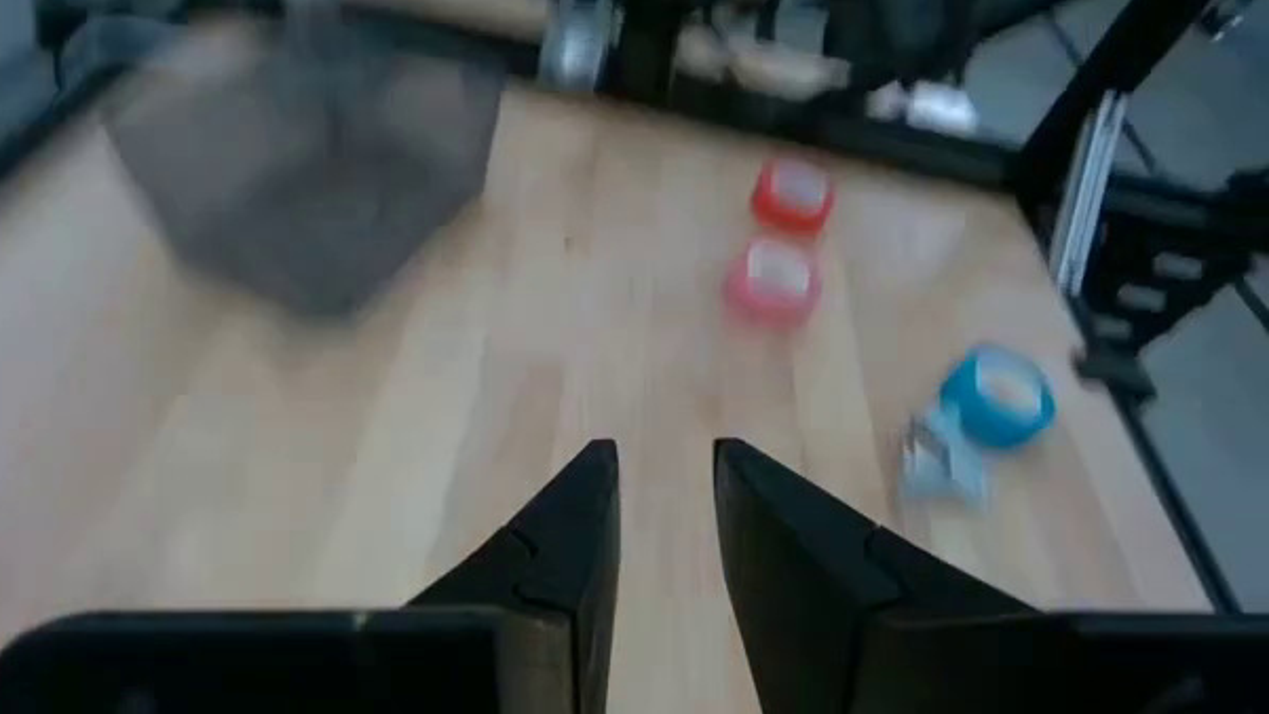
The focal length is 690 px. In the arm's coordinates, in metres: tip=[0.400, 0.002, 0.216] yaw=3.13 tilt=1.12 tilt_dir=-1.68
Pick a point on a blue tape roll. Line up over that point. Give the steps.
Blue tape roll: at (995, 387)
Spot straight below the gripper: below the image
Error right in the image ≈ 0.268 m
Error up in the image ≈ 0.202 m
Image right, in the arm's axes = (cos(yaw), sin(yaw)) = (cos(3.13), sin(3.13)) = (-1.000, 0.012)
Image up, in the arm's axes = (-sin(yaw), cos(yaw)) = (-0.012, -1.000)
Move = error right × image right + error up × image up = 0.268 × (-1.000, 0.012) + 0.202 × (-0.012, -1.000) = (-0.270, -0.199) m
Target = tip + move = (0.400, 0.002) + (-0.270, -0.199) = (0.130, -0.197) m
Distance to move = √((-0.270)² + (-0.199)²) = 0.335 m
Lined up before moving (within 0.02 m)? 0.335 ≥ 0.02, so no
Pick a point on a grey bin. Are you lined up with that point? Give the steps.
Grey bin: at (305, 159)
Spot straight below the gripper: below the image
Error right in the image ≈ -0.177 m
Error up in the image ≈ 0.350 m
Image right, in the arm's axes = (cos(yaw), sin(yaw)) = (cos(3.13), sin(3.13)) = (-1.000, 0.012)
Image up, in the arm's axes = (-sin(yaw), cos(yaw)) = (-0.012, -1.000)
Move = error right × image right + error up × image up = -0.177 × (-1.000, 0.012) + 0.350 × (-0.012, -1.000) = (0.173, -0.352) m
Target = tip + move = (0.400, 0.002) + (0.173, -0.352) = (0.573, -0.350) m
Distance to move = √(0.173² + (-0.352)²) = 0.392 m
Lined up (within 0.02 m)? 0.392 ≥ 0.02, so no
